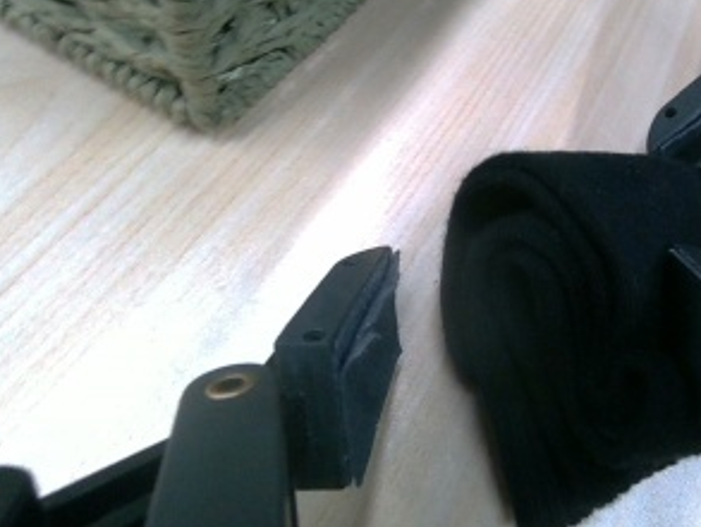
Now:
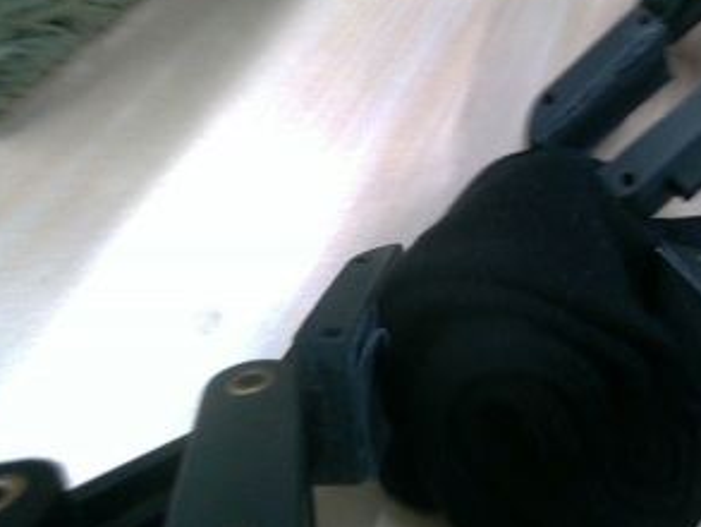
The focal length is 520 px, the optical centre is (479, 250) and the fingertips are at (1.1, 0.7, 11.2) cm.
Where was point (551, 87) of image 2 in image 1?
[674, 102]
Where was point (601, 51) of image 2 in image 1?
out of view
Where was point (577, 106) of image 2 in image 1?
[697, 120]
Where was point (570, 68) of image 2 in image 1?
[694, 84]
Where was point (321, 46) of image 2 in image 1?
[470, 74]
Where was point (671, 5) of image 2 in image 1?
out of view
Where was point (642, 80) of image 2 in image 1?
out of view
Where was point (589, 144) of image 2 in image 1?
out of view
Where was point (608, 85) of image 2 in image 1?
out of view
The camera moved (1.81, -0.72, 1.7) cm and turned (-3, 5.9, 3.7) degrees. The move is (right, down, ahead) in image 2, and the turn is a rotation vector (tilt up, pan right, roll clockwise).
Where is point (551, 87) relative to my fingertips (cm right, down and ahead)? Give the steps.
Same point in image 1: (674, 102)
Lens distortion: small
Without the rotation = (674, 102) rotated by (3, -5.9, -3.7) degrees = (607, 67)
Shift in x = 607 − 551 = 56 px
Pixels from centre = 607 − 479 = 128 px
Depth = (focal length × move right − pixels from centre × move ahead) ÷ shift = (520 × 1.81 − 128 × 1.7) ÷ 56 = (941.2 − 217.6) ÷ 56 = 723.6 ÷ 56 = 12.9 cm
Right of the camera = (x − centre x) × depth ÷ focal length = (551 − 479) × 12.9 ÷ 520 = 1.8 cm
Down from the camera = (y − centre y) × depth ÷ focal length = (87 − 250) × 12.9 ÷ 520 = -4.0 cm
Offset = (right, down, depth) − fingertips = (1.8, -4.0, 12.9) − (1.1, 0.7, 11.2) = (0.7, -4.7, 1.7) cm
Is that point where the fingertips would close? no
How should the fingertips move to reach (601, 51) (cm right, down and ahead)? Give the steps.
Same point in image 1: out of view, so can't triangulate
Depth ≈ 12.1 cm
Right of the camera = (x − centre x) × depth ÷ focal length = (601 − 479) × 12.1 ÷ 520 = 2.8 cm
Down from the camera = (y − centre y) × depth ÷ focal length = (51 − 250) × 12.1 ÷ 520 = -4.6 cm
Offset = (right, down, depth) − fingertips = (2.8, -4.6, 12.1) − (1.1, 0.7, 11.2) = (1.7, -5.3, 0.9) cm
Is that point where the fingertips would close? no
